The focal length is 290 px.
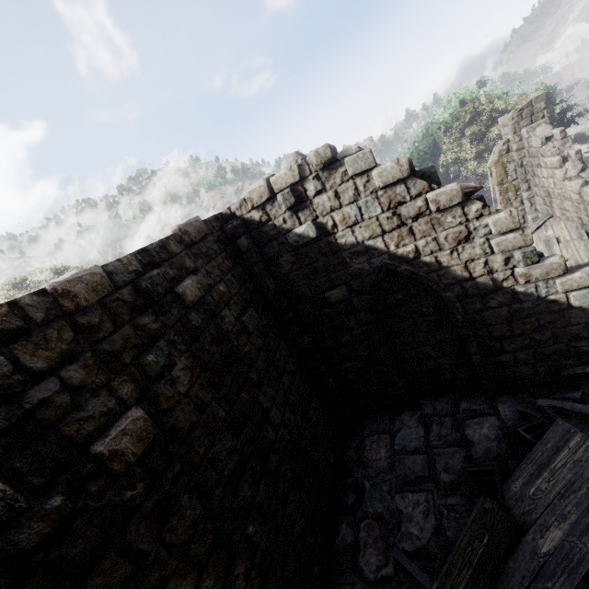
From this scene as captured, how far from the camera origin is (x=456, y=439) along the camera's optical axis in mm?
6789

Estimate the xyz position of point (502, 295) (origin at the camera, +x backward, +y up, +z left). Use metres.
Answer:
(-6.29, -0.03, -4.43)

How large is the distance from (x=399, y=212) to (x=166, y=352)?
5.07 m

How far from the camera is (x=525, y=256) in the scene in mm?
5820

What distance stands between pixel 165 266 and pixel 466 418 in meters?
7.48

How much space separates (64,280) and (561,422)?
790 centimetres

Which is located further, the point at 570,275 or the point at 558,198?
the point at 558,198

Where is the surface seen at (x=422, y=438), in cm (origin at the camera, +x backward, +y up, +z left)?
(-716, -350, -312)

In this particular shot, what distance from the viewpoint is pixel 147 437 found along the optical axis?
3.30 m

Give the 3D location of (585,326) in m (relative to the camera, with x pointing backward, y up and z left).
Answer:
(-6.15, -0.66, -6.08)

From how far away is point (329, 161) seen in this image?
19.3 feet

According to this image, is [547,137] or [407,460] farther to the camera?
[547,137]

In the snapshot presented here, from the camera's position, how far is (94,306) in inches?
132

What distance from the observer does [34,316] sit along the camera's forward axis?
2.81 m

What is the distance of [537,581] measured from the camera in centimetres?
415

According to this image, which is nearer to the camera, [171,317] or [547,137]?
[171,317]

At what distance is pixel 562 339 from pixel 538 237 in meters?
7.48

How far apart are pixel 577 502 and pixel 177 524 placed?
565 cm

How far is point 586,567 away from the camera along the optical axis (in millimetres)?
3871

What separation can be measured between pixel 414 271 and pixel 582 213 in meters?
8.88

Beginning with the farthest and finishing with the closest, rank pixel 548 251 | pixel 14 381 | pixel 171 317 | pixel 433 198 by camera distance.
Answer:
pixel 548 251, pixel 433 198, pixel 171 317, pixel 14 381

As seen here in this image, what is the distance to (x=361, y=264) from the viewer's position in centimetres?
665

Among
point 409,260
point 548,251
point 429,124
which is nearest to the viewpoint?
point 409,260
